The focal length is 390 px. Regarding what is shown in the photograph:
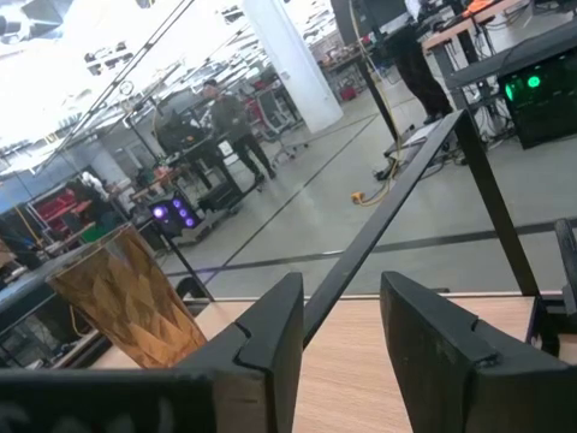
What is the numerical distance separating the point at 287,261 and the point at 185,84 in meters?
2.84

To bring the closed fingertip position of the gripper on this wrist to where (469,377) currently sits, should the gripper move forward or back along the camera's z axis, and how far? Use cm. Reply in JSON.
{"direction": "back", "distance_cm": 5.1}

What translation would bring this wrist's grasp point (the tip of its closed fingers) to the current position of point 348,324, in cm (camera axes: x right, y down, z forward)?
(4.0, 7.9, 24.7)

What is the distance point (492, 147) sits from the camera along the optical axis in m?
2.49

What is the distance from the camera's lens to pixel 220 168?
4.63 meters

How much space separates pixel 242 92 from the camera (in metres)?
4.71

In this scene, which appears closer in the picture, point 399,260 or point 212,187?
point 399,260

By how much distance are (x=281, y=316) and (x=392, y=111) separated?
395.1 cm

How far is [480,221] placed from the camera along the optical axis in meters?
1.90

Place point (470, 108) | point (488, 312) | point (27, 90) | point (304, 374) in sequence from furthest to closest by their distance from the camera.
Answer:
1. point (27, 90)
2. point (470, 108)
3. point (304, 374)
4. point (488, 312)

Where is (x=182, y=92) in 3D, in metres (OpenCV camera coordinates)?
(-1.218, -1.428, 4.534)

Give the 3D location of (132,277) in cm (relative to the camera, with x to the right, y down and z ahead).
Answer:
(-16.0, 6.3, 40.8)

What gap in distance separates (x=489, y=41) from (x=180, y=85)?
3.30 meters

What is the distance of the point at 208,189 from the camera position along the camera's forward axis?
15.202 ft

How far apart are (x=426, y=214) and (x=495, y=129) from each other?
2.865 feet

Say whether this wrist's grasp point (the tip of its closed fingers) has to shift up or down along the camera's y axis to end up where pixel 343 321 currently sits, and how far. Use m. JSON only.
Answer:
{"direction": "down", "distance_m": 0.079}

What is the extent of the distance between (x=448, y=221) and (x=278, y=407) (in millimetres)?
2186

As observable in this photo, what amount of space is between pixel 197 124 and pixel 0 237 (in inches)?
135.40

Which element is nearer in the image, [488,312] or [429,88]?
[488,312]

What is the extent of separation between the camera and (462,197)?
7.259ft

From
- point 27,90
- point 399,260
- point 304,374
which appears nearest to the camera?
point 304,374

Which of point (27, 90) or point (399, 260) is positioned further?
point (27, 90)

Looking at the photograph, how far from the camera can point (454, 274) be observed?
65.70 inches

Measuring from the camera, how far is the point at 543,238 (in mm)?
1524

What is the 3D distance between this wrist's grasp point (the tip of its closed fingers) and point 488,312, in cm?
21.1

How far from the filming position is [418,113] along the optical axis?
3.51m

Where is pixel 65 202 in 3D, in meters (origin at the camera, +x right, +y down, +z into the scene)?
(-2.365, -0.146, 4.220)
